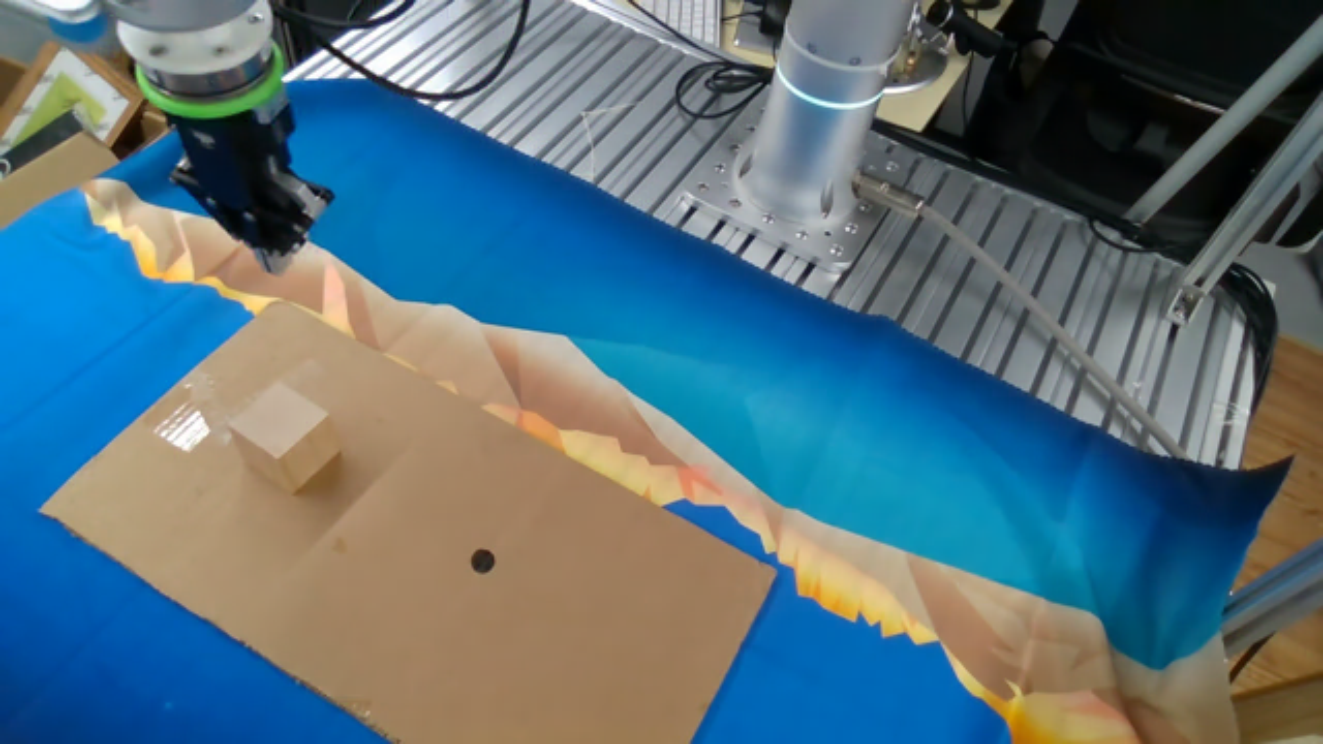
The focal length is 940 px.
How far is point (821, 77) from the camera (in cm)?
99.7
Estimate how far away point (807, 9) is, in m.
0.963
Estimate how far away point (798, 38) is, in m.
0.989
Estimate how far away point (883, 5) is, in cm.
92.5
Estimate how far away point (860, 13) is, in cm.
93.1
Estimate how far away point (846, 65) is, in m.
0.979
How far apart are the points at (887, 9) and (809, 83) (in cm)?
11.4
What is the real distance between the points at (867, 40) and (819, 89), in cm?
7.5
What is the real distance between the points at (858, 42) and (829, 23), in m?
0.035
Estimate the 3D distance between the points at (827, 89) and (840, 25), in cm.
7.5
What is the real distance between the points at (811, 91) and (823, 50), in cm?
5.2
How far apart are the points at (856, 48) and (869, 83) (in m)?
0.052
